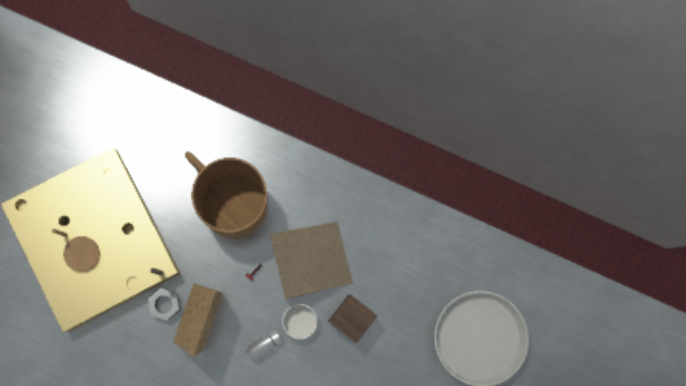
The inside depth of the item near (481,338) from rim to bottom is 0.018 m.
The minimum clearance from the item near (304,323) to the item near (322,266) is 0.010 m.
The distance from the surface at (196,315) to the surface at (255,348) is 0.096 m.
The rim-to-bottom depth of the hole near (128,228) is 0.025 m.
